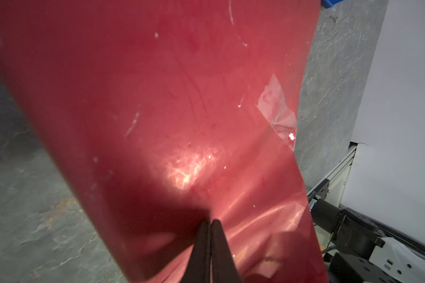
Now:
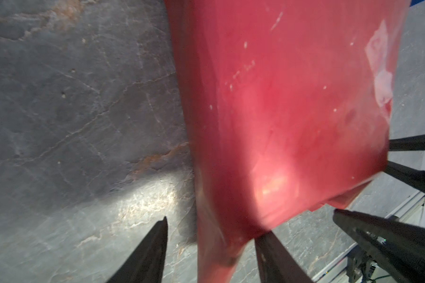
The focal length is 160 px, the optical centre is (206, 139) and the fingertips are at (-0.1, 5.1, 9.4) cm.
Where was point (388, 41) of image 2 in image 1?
[283, 89]
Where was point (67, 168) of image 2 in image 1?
out of view
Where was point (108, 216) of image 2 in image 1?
[27, 265]
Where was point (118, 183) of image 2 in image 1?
[29, 235]
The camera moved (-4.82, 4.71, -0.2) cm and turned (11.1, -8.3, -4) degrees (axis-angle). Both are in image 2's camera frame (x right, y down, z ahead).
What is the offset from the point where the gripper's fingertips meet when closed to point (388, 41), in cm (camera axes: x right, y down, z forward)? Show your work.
Same point in image 1: (283, 89)
Lens distortion: small
Without the rotation = (283, 89) rotated by (-11.1, 8.3, 4) degrees = (313, 125)
Shift in y = 125 − 41 = 84 px
Pixels from centre = 125 − 139 = -14 px
Depth = (focal length × move down − pixels from centre × move ahead) ÷ shift = (160 × 4.71 − (-14) × (-0.2)) ÷ 84 = (753.6 − 2.8) ÷ 84 = 750.8 ÷ 84 = 8.9 cm
Right of the camera ≈ 10.2 cm
Down from the camera ≈ -5.1 cm
From the fingertips = (right, down, depth) − fingertips = (10.2, -5.1, 8.9) − (-0.1, 5.1, 9.4) = (10.3, -10.2, -0.5) cm
If I closed now, would that point be between the fingertips? no
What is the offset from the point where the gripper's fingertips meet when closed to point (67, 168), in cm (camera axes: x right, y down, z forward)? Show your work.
Same point in image 1: out of view, so can't triangulate
Estimated depth ≈ 10.5 cm
Right of the camera = (x − centre x) × depth ÷ focal length = (67 − 206) × 10.5 ÷ 160 = -9.1 cm
Down from the camera = (y − centre y) × depth ÷ focal length = (168 − 139) × 10.5 ÷ 160 = 1.9 cm
From the fingertips = (right, down, depth) − fingertips = (-9.1, 1.9, 10.5) − (-0.1, 5.1, 9.4) = (-9.0, -3.2, 1.1) cm
If I closed now, would that point be between the fingertips? no
